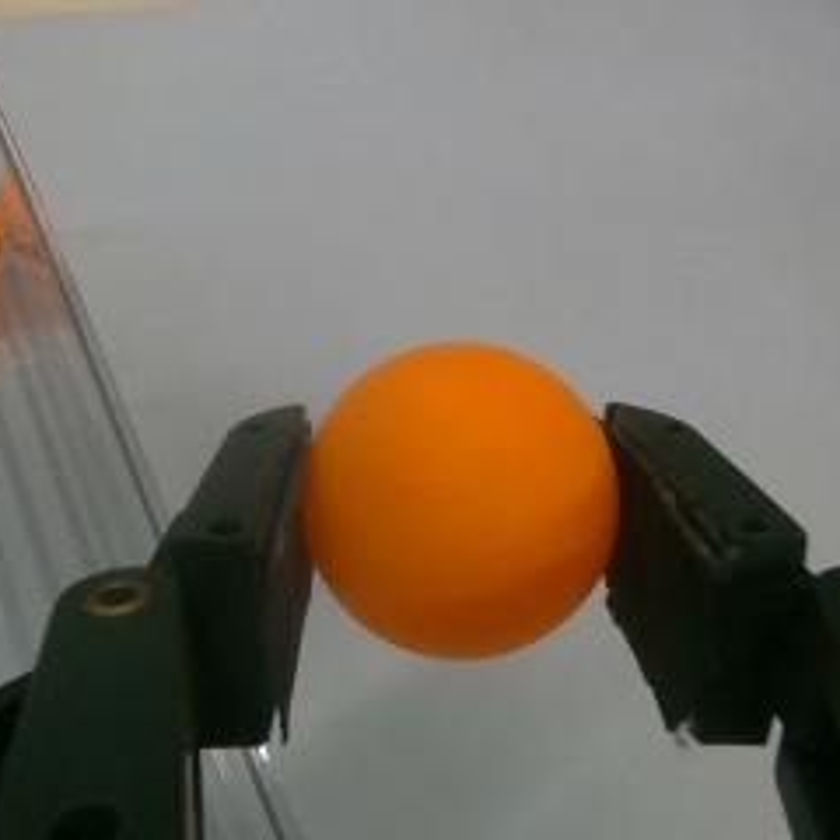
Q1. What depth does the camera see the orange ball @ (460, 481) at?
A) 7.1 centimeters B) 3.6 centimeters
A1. A)

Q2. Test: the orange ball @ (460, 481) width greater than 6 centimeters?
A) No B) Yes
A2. A)

